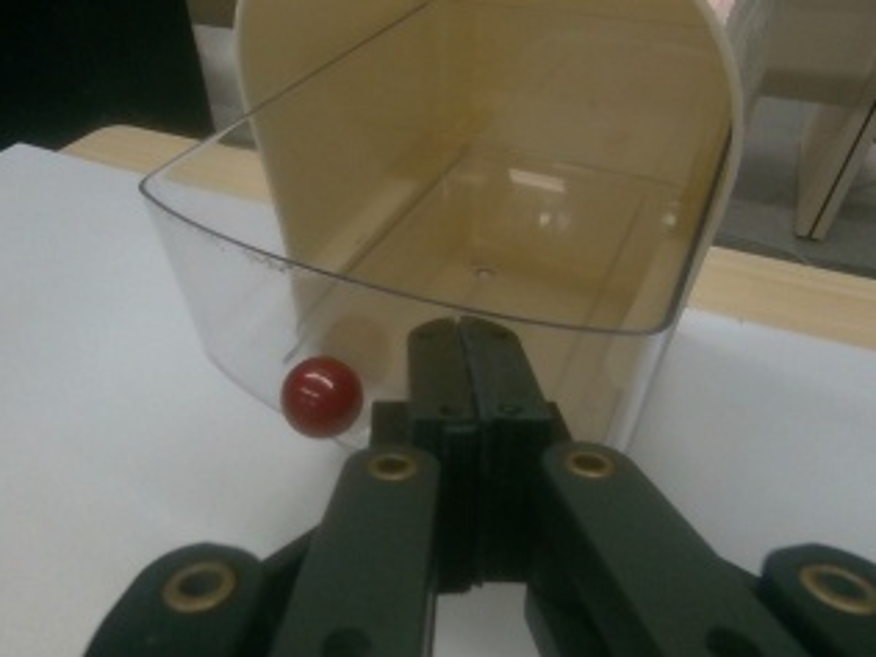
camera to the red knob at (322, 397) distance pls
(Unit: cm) About 14 cm
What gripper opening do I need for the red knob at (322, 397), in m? About 0.02 m
